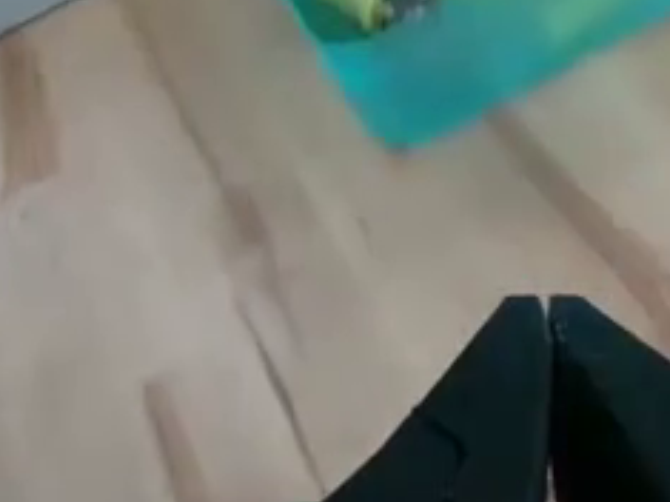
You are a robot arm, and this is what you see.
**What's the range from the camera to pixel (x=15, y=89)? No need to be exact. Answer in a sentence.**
Pixel (x=15, y=89) has a depth from the camera of 19 inches.

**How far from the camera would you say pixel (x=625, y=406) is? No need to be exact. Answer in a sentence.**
As far as I can tell, pixel (x=625, y=406) is 3 inches from the camera.

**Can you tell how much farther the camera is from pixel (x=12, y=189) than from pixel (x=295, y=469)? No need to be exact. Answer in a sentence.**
Behind pixel (x=295, y=469), at a greater camera distance, sits pixel (x=12, y=189), by 5 inches.

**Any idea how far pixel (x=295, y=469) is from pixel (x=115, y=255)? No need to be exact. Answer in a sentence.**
The vector from pixel (x=295, y=469) to pixel (x=115, y=255) has a length of 5 inches.

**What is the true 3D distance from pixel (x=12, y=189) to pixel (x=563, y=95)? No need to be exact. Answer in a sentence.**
Pixel (x=563, y=95) lies at a distance from pixel (x=12, y=189) of about 10 inches.

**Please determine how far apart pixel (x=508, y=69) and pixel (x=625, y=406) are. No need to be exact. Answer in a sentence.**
Measured point to point, pixel (x=508, y=69) and pixel (x=625, y=406) are 12 inches apart.

